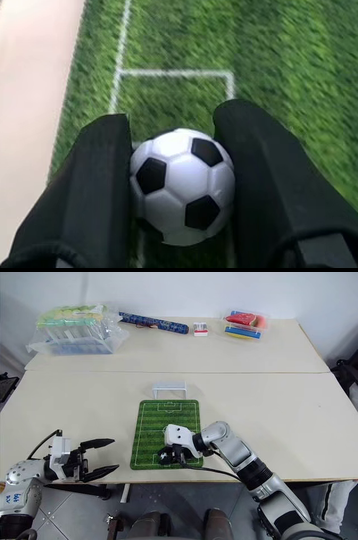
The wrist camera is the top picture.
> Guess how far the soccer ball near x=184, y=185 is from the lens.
roughly 3.1 inches
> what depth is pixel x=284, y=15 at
roughly 4.9 inches
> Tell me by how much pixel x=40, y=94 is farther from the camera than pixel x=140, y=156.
roughly 1.6 inches
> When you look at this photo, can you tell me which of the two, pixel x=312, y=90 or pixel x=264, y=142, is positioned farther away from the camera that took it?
pixel x=312, y=90
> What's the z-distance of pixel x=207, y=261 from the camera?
roughly 3.8 inches
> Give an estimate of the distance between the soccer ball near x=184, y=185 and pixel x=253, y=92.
roughly 1.8 inches
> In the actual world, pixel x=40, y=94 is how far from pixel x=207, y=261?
roughly 2.5 inches
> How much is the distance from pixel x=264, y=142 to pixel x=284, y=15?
roughly 2.3 inches
